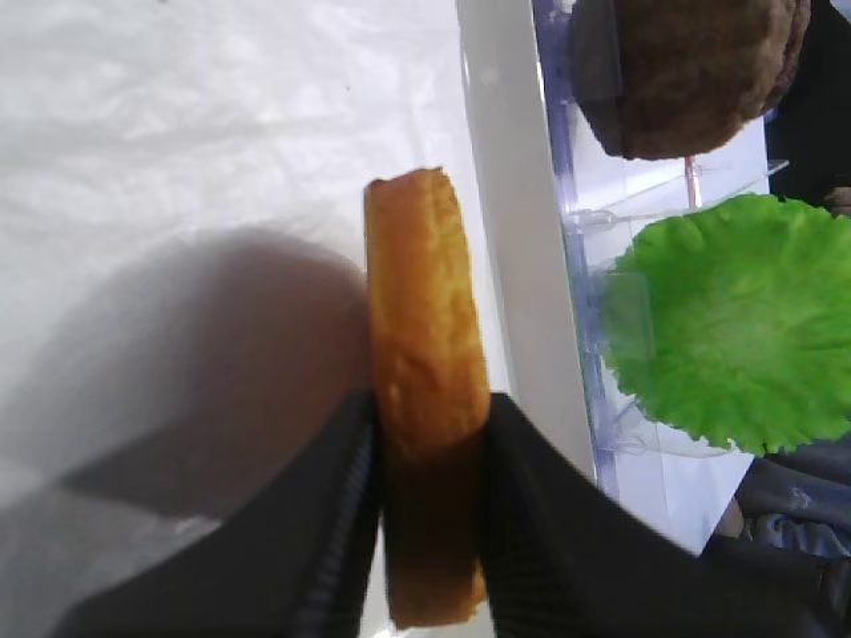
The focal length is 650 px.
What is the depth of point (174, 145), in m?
0.146
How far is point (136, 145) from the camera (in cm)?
14.0
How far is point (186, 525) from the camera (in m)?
0.149
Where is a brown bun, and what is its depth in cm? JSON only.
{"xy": [432, 391], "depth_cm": 10.3}
